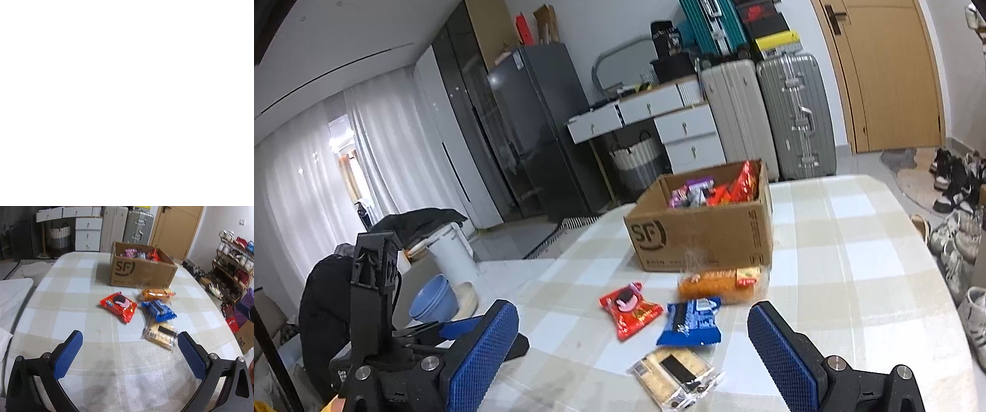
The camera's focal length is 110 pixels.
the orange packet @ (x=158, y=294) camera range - 32 centimeters.
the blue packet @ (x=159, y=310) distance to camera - 27 centimeters.
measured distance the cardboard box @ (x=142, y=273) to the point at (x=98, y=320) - 19 centimeters.
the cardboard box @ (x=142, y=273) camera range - 33 centimeters.
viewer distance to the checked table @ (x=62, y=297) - 29 centimeters.
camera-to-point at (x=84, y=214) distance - 98 centimeters.
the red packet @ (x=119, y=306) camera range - 27 centimeters.
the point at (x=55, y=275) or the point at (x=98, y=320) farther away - The point at (x=55, y=275).
